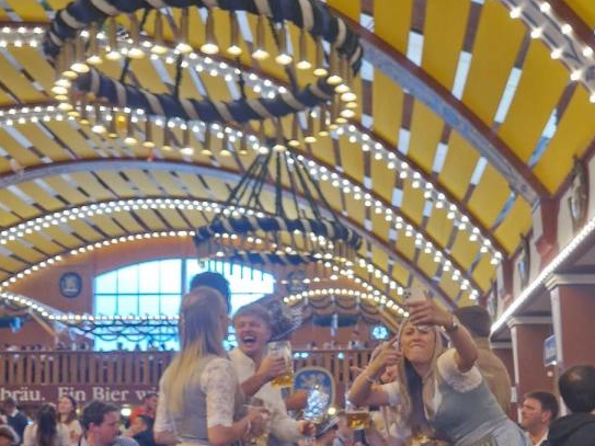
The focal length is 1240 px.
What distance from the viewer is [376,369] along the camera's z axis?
3.70m

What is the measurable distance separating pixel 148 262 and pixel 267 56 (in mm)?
28899

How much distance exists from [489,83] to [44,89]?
9277 mm

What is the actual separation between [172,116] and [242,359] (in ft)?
12.2

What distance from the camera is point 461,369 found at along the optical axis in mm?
3513

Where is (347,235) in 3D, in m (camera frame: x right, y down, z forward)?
(0.55, 0.13, 13.41)

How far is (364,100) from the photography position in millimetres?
16765

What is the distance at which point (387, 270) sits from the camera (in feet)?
94.8

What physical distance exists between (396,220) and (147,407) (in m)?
11.5

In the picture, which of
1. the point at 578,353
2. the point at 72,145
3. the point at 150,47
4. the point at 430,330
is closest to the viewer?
the point at 430,330

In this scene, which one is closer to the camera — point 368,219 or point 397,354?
point 397,354

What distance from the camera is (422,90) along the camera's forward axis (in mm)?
13869

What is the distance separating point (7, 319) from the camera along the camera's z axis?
26.8 metres

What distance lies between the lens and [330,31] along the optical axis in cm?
685

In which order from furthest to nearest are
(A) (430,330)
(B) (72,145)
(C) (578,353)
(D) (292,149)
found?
1. (B) (72,145)
2. (C) (578,353)
3. (D) (292,149)
4. (A) (430,330)

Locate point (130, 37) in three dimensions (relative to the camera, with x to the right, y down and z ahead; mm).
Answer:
(-1000, -1112, 7455)

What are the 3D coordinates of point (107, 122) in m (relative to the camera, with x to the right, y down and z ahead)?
(-1.35, -0.72, 8.82)

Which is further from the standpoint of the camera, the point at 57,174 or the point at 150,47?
the point at 57,174

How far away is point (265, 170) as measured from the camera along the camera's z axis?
38.9 ft

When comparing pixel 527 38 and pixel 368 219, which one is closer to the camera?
pixel 527 38

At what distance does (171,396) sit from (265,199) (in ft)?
75.2

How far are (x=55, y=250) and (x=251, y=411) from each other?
29510 mm

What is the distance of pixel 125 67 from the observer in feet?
28.0
